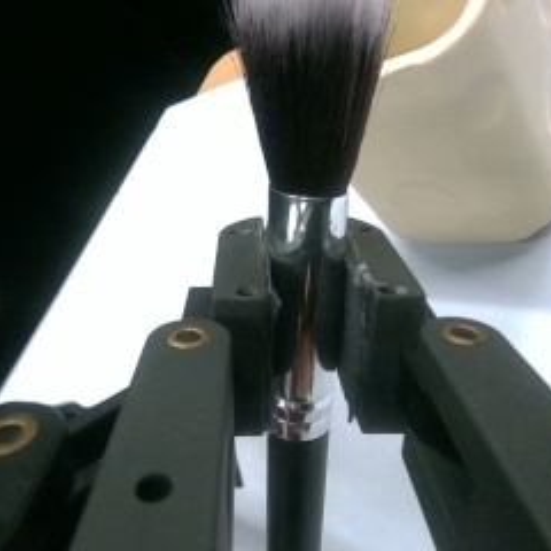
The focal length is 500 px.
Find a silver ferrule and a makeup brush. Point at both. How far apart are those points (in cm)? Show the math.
Silver ferrule: pixel (306, 219), depth ~ 9.0 cm
Makeup brush: pixel (311, 42), depth ~ 7.5 cm
Difference in the image plane ~ 2.5 cm
Depth difference = 9.0 - 7.5 = 1.5 cm
Total distance = sqrt(difference in the image plane**2 + depth difference**2) = sqrt(2.5**2 + 1.5**2) = 2.9 cm
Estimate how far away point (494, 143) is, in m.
0.171
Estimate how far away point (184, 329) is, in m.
0.076
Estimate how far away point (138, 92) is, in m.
1.268
